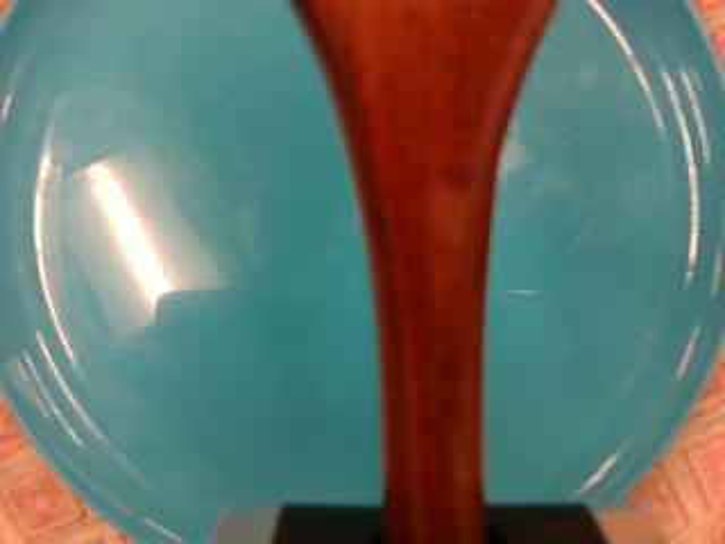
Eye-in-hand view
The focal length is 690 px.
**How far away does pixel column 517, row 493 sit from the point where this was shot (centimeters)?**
Approximately 16.4 centimeters.

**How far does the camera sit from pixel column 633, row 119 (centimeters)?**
Approximately 16.5 centimeters.

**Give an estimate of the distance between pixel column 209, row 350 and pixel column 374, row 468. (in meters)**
Approximately 0.048 meters.

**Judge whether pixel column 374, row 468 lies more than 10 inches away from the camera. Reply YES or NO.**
NO.

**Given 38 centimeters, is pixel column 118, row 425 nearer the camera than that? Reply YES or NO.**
YES.

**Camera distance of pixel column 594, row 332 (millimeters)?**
Approximately 164 millimeters.

